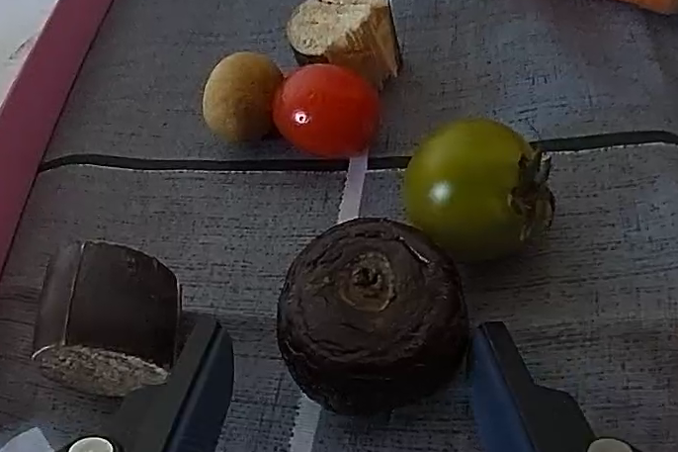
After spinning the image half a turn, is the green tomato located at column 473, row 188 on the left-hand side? Yes
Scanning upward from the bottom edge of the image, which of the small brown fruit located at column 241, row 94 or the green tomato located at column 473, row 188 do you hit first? The green tomato
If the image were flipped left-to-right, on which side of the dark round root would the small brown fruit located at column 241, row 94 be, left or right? Right
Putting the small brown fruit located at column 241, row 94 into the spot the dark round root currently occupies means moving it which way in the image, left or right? Right
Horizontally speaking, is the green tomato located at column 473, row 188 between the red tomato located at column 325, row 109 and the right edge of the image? Yes
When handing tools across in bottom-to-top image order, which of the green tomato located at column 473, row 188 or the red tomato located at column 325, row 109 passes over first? The green tomato
